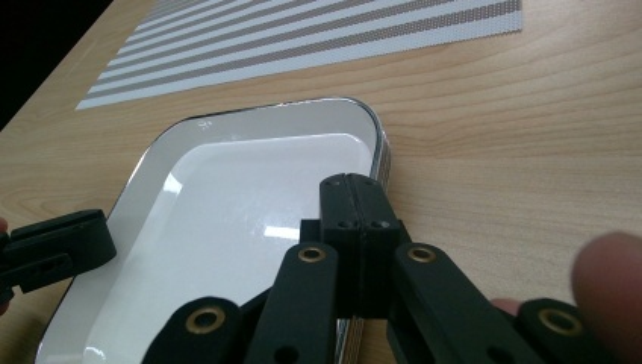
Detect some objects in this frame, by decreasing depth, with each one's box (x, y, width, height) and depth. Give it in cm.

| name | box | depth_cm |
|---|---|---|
| striped placemat | [77, 0, 445, 109] | 34.8 |
| white rectangular tray | [36, 99, 353, 265] | 18.7 |

